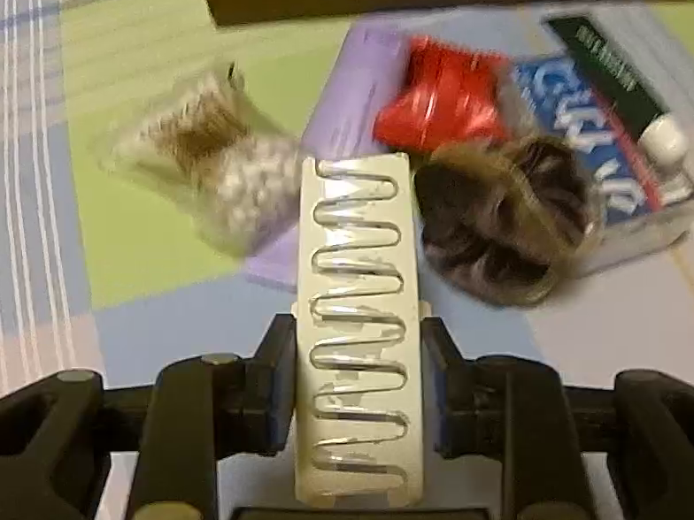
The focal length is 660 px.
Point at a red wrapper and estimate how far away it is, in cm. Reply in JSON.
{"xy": [443, 95], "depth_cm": 23.9}
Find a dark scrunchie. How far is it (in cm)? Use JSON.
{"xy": [505, 219], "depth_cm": 19.4}
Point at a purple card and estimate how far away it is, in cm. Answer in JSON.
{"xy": [354, 104], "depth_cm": 24.5}
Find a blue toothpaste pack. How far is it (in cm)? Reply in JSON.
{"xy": [606, 157], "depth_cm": 22.6}
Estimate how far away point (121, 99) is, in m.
0.278
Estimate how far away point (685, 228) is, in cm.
23.2
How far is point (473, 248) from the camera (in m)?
0.216
